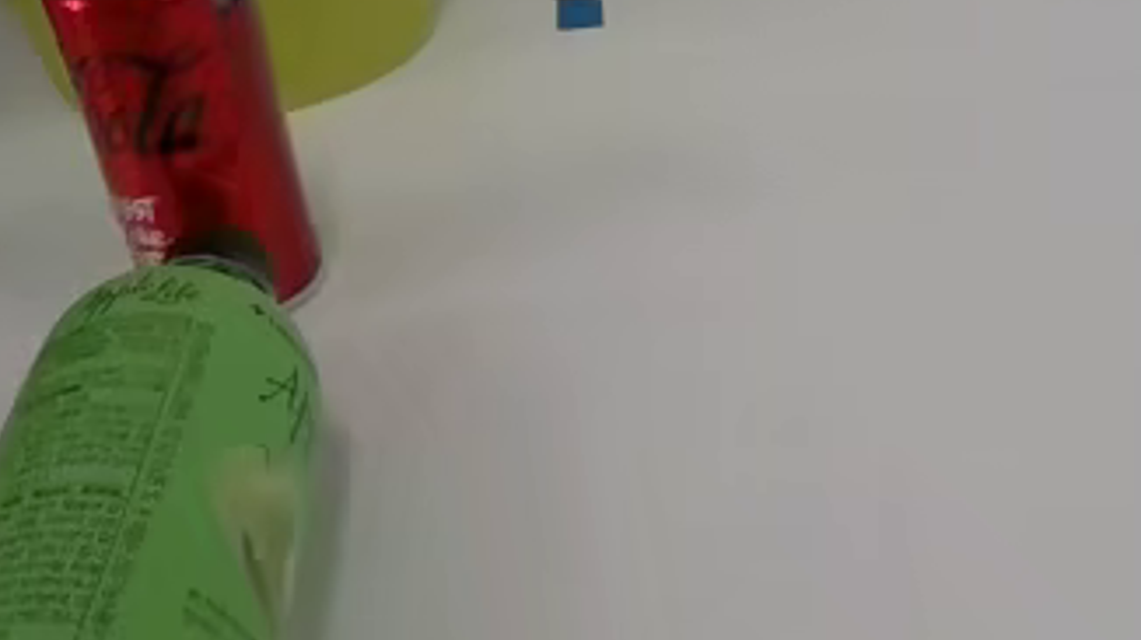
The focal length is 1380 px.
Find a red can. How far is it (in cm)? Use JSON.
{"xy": [180, 103], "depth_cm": 34.8}
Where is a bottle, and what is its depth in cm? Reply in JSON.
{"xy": [85, 624], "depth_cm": 21.5}
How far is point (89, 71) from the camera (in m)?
0.34
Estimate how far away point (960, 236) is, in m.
0.40
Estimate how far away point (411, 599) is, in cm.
30.3
